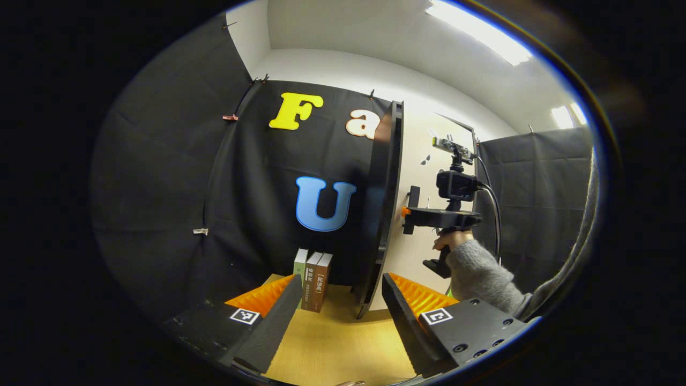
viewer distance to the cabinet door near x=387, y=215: 0.497 m
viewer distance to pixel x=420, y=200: 0.517 m
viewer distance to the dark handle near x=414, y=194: 0.497 m
